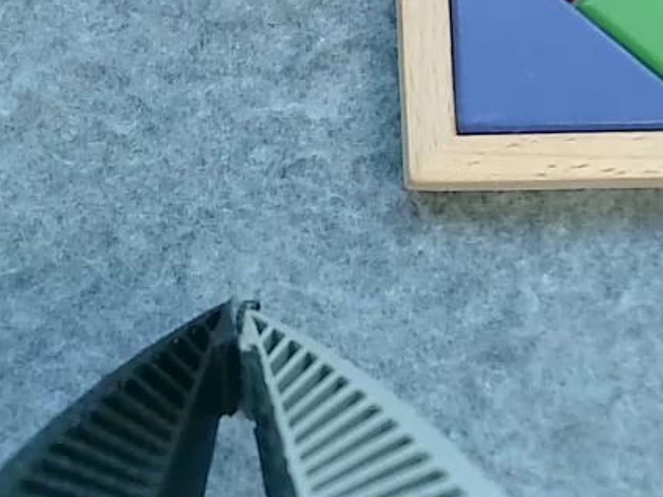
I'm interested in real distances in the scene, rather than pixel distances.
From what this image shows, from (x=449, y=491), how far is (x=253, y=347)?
4.2cm

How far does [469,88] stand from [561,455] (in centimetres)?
7.3

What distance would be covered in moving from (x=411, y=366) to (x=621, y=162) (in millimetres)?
57

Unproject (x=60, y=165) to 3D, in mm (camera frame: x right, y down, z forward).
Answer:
(-58, -18, 146)

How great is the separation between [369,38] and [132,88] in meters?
0.05

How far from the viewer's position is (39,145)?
14.7 centimetres

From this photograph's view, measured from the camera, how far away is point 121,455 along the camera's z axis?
0.09 metres

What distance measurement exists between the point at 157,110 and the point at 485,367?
0.09 metres

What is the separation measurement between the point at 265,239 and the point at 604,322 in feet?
0.23

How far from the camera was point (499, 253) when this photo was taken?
5.83 inches

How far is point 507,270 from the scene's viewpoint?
148mm

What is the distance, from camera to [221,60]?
15.1 centimetres

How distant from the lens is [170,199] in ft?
0.48

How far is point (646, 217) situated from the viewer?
0.15m

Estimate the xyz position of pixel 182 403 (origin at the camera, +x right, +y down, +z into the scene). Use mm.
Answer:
(-22, 23, 104)

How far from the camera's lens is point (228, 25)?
5.98 inches

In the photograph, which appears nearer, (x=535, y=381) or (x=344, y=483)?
(x=344, y=483)

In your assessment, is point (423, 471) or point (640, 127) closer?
point (423, 471)

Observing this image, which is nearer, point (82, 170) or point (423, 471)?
point (423, 471)

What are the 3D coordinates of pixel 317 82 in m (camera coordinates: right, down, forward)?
(-0.003, -0.036, 0.151)

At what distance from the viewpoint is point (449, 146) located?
0.14 meters
